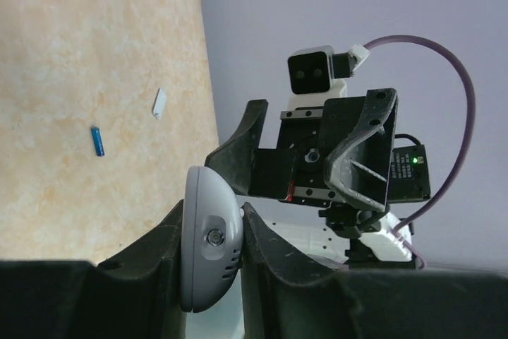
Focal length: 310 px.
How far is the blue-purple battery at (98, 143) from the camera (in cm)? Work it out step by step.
Real size: about 4.3 cm
Edge pixels: (94, 126), (101, 156)
Size in the image = sqrt((101 - 94)^2 + (156 - 126)^2) = 31 px
Depth = focal length * real size / size in the image = 310 * 4.3 / 31 = 43.0 cm
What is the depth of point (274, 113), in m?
0.854
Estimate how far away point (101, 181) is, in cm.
45.6
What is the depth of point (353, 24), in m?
0.712
